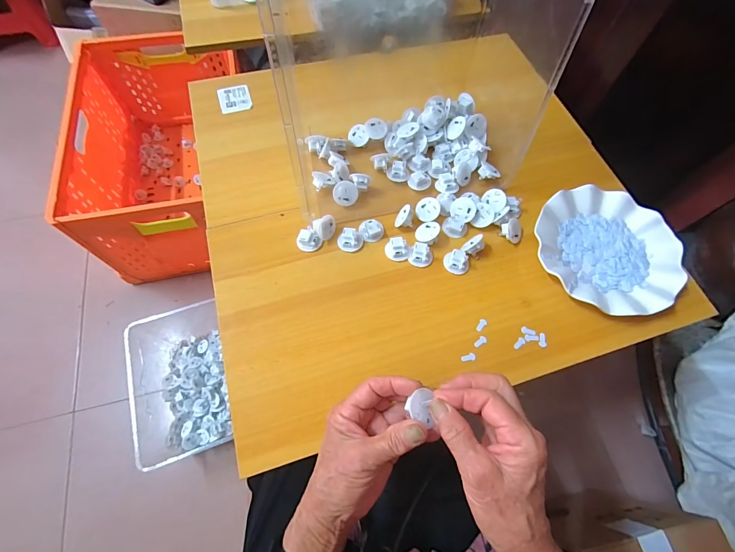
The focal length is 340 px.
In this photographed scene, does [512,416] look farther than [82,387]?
No

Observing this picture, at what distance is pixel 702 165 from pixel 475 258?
1005 millimetres

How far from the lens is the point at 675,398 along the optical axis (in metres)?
0.808

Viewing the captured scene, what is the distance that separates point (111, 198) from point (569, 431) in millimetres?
1325

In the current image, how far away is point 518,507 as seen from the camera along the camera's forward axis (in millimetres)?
240

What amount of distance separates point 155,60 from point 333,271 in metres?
1.026

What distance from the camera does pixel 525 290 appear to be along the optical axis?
1.418ft

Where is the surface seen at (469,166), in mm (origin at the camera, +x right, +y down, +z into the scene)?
(144, -155, 486)

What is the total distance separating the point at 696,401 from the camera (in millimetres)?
725

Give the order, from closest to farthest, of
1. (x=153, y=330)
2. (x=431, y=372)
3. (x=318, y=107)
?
(x=431, y=372), (x=318, y=107), (x=153, y=330)

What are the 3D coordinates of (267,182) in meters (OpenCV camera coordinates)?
(-0.139, -0.131, 0.479)

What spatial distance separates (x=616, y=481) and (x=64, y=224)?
1.333 metres

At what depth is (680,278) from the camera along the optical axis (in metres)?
0.435

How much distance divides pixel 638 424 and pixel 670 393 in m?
0.106

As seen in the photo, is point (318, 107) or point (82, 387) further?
point (82, 387)

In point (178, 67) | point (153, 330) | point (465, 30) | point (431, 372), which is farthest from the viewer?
point (178, 67)

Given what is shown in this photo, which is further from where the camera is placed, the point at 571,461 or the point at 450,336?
the point at 571,461

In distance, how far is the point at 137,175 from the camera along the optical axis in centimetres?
105.4

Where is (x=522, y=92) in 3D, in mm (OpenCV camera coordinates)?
(264, -312, 584)

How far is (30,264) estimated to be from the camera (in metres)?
1.132

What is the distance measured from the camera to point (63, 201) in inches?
28.56

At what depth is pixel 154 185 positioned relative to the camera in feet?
3.505

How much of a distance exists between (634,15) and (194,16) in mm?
737
